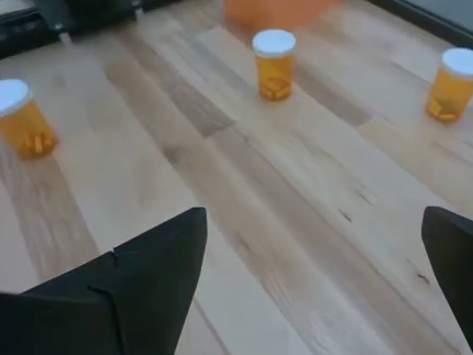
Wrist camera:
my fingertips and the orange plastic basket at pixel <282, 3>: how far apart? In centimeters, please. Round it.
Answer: 42 cm
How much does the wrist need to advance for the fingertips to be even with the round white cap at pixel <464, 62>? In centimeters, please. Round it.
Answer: 27 cm
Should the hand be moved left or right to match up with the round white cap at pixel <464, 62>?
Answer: right
